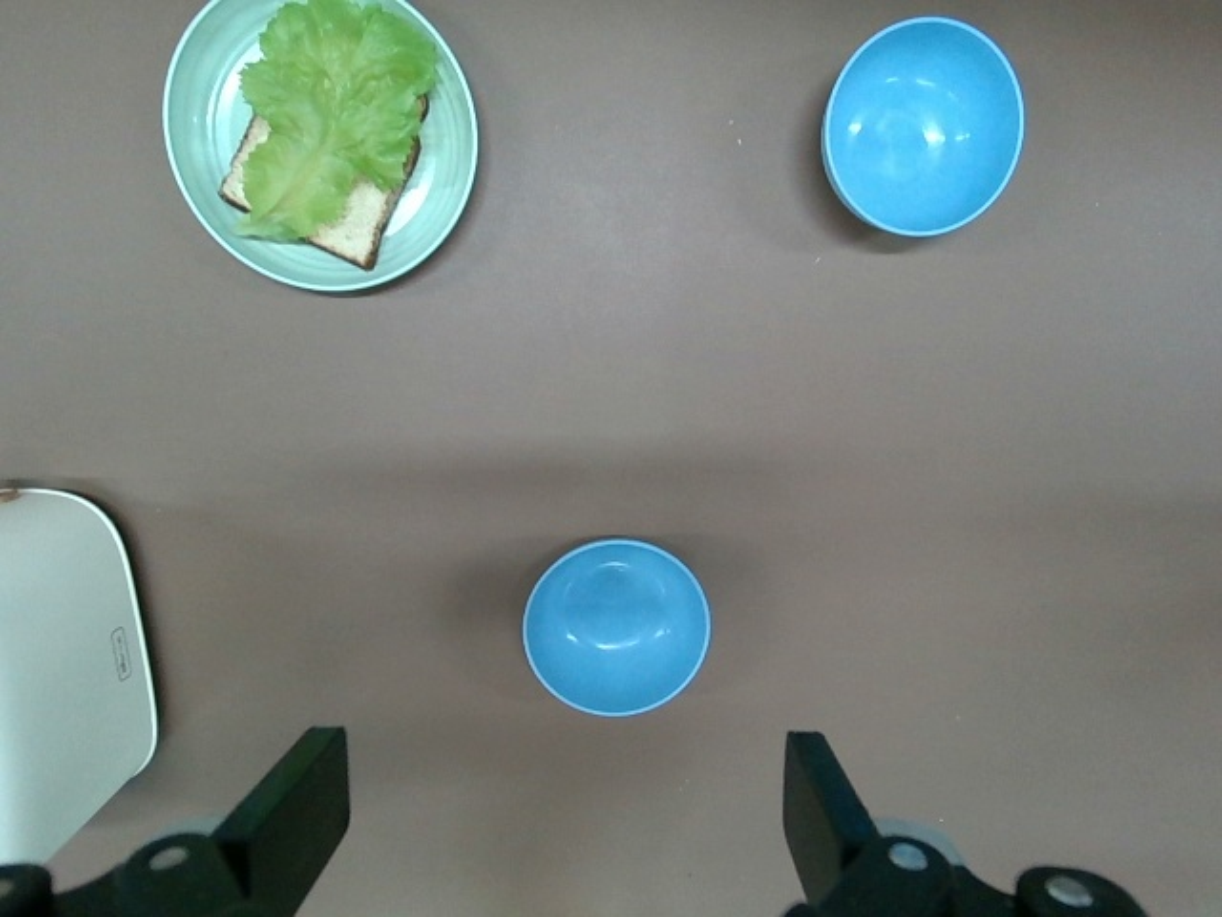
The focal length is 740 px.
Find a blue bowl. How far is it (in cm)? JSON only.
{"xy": [923, 123], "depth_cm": 52.3}
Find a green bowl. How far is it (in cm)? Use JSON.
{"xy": [205, 113], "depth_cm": 48.8}
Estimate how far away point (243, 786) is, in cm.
59.9
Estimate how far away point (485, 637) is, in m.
0.586
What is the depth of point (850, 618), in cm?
60.2
